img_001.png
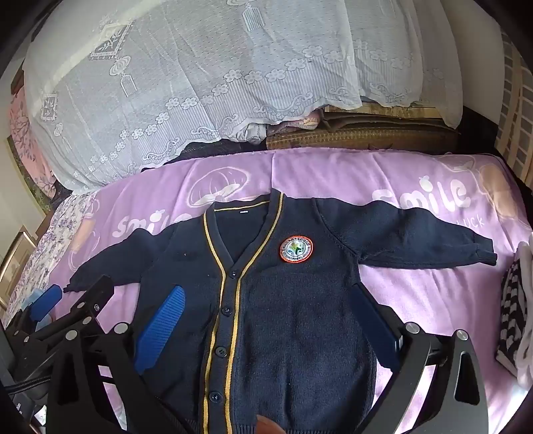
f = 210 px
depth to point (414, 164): 34.6 centimeters.
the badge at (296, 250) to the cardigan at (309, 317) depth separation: 7.3 centimeters.
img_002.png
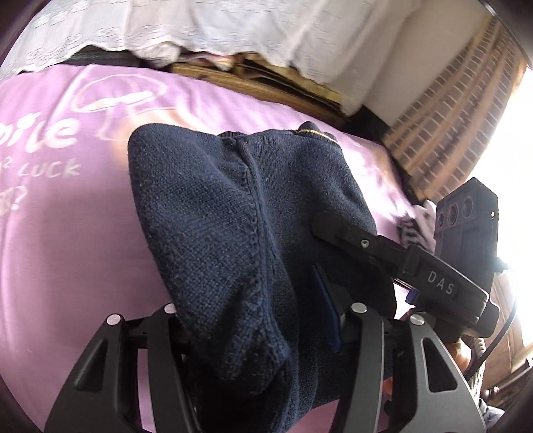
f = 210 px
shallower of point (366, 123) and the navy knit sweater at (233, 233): The navy knit sweater at (233, 233).
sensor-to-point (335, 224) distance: 12.9 centimeters.
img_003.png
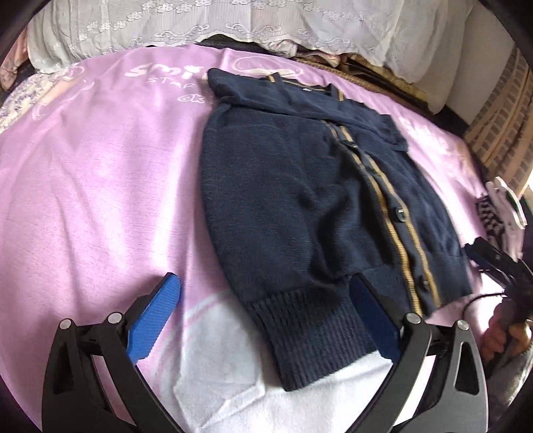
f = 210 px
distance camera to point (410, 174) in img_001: 33.4 centimeters.
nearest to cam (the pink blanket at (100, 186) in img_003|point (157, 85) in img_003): The pink blanket at (100, 186) in img_003.
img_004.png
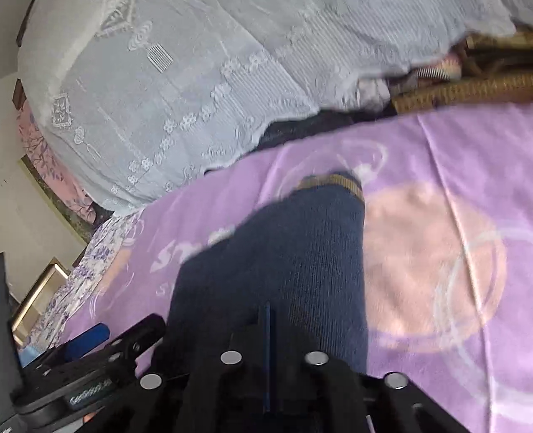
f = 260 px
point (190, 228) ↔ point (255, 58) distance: 36.3 centimeters.
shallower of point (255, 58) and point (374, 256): Point (374, 256).
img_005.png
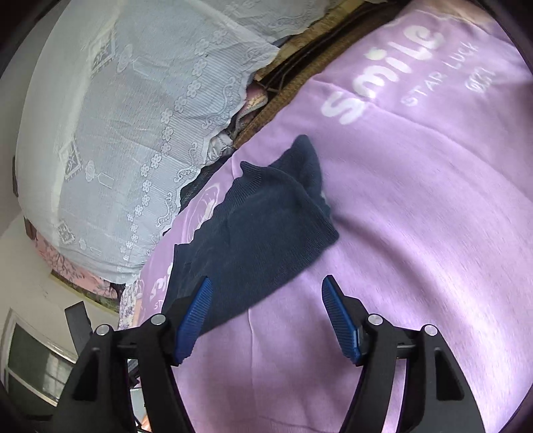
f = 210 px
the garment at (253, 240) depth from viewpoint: 22.6 centimeters.
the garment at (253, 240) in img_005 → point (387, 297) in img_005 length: 15.6 centimeters.
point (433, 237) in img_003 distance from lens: 16.7 centimeters.
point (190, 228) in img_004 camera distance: 41.4 centimeters.
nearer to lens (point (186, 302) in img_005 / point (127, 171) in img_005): Point (186, 302) in img_005.
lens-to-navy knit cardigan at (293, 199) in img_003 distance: 15.6 centimeters.
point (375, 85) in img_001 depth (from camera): 40.4 centimeters.
